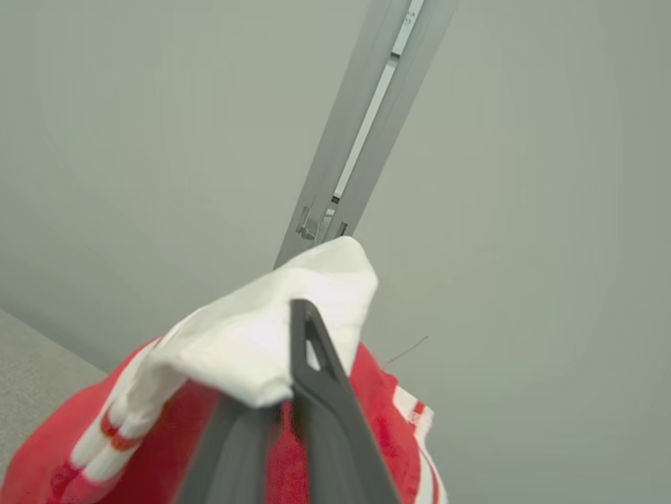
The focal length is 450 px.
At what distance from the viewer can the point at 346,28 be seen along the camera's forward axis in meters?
0.499

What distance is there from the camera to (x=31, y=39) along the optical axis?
0.573m

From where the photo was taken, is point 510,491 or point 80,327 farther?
point 80,327

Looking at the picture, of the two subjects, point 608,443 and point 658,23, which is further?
point 608,443

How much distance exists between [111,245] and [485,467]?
0.585m

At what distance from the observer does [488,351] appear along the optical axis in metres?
0.536

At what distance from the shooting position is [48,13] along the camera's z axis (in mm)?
561

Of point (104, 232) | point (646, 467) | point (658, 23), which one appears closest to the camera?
point (658, 23)

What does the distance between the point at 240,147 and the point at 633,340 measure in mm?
484

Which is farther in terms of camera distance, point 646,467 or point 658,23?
point 646,467

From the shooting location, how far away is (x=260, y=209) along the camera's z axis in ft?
1.826

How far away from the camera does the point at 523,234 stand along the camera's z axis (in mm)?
504

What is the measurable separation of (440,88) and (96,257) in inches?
20.25

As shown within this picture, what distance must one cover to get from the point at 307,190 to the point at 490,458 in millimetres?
397

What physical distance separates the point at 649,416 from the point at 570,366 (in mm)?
97

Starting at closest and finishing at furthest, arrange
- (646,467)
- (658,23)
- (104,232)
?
(658,23), (646,467), (104,232)

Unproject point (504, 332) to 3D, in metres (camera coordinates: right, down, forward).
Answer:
(0.188, 0.092, 0.528)

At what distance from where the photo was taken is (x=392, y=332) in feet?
1.823

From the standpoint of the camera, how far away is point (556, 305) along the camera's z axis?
511 mm

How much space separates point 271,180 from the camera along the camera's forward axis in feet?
1.793

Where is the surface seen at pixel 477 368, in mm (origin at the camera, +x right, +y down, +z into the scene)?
(165, 137, 543)

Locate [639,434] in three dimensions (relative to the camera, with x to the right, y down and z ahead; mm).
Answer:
(332, 201, 519)

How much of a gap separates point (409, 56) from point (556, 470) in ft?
1.645
